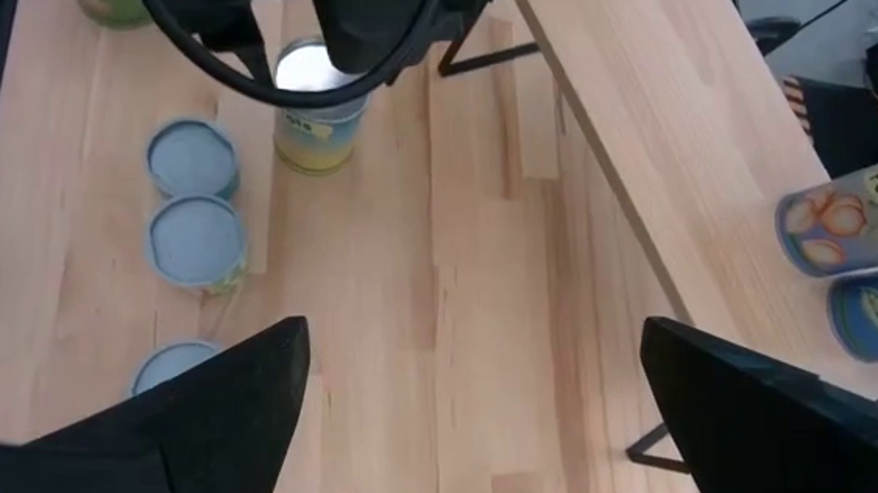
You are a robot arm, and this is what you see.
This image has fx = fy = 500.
[request] distance gripper fingertips→the can near (856, 223)?
[A] 20 centimetres [B] 101 centimetres [C] 59 centimetres [D] 35 centimetres
[reply] D
